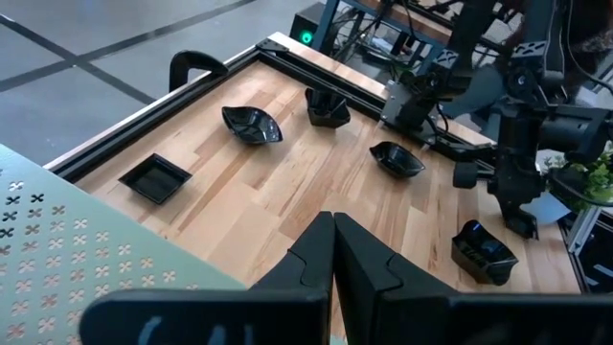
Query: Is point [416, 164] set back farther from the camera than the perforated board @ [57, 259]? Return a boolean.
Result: true
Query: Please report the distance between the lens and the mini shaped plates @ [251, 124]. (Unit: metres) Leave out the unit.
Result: 0.512
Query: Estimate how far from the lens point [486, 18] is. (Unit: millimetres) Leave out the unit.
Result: 530
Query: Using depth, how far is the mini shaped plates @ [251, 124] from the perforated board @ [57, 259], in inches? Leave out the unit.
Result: 14.5
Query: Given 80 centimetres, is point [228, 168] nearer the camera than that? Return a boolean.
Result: true
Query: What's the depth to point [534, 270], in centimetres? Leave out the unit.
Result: 51.4
